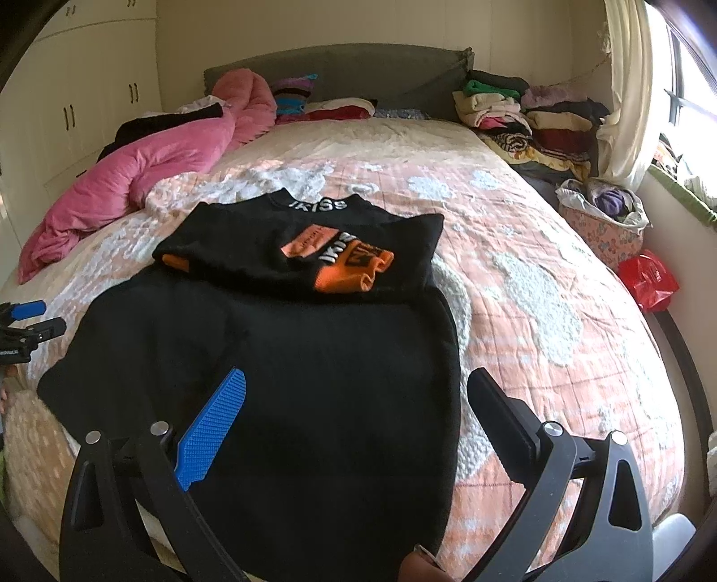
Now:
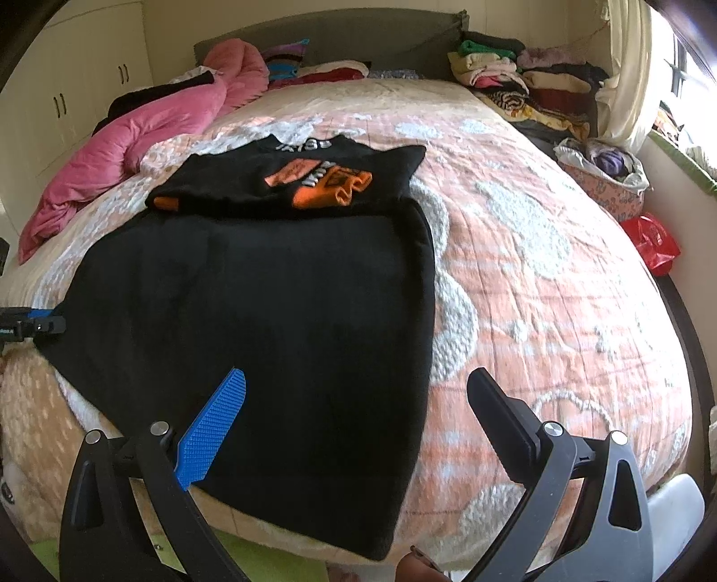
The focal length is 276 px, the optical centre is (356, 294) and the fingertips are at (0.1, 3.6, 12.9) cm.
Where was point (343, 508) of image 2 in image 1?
out of view
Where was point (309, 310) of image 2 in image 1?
[343, 417]
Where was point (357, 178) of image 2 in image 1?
[380, 259]
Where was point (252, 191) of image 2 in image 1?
[267, 262]
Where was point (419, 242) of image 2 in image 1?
[445, 342]
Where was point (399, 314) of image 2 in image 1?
[429, 421]
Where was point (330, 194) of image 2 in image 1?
[354, 280]
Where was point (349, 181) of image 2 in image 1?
[372, 263]
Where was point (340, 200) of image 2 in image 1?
[364, 287]
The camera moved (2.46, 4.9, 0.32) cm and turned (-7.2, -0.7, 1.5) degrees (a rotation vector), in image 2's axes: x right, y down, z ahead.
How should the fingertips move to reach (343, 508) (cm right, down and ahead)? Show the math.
In image 1: out of view, so can't triangulate
Estimated depth ~ 10.9 cm
Right of the camera ~ -0.7 cm
Down from the camera ~ 11.0 cm
From the fingertips = (right, down, depth) - fingertips = (-0.7, 11.0, 10.9) - (0.1, 3.6, 12.9) = (-0.8, 7.4, -2.0) cm
Between the fingers? no
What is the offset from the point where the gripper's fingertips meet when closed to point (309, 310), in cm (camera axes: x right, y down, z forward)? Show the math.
In image 1: (343, 417)
Lens distortion: too large to triangulate
Estimated depth ~ 17.7 cm
Right of the camera = (x - centre x) * depth / focal length = (309 - 356) * 17.7 / 276 = -3.0 cm
Down from the camera = (y - centre y) * depth / focal length = (310 - 294) * 17.7 / 276 = 1.0 cm
From the fingertips = (right, down, depth) - fingertips = (-3.0, 1.0, 17.7) - (0.1, 3.6, 12.9) = (-3.1, -2.6, 4.8) cm
Between the fingers? no
